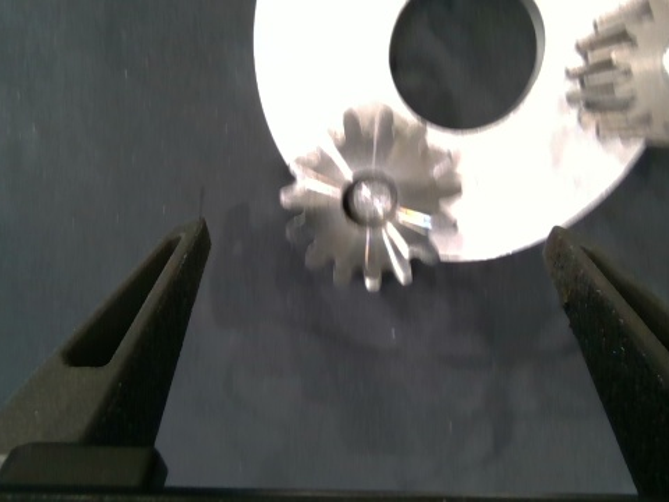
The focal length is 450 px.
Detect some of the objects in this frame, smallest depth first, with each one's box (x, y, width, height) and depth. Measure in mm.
- silver metal gear: [282, 106, 179, 185]; 130 mm
- white ring: [254, 0, 390, 262]; 155 mm

